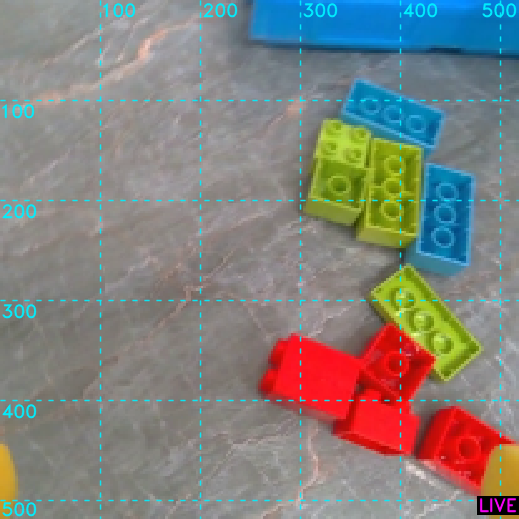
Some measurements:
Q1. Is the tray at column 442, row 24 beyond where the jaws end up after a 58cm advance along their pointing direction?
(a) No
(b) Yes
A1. (a)

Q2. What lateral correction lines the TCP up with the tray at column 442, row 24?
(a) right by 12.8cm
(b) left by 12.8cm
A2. (a)

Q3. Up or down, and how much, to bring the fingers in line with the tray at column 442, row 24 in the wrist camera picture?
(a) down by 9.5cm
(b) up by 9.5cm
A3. (b)

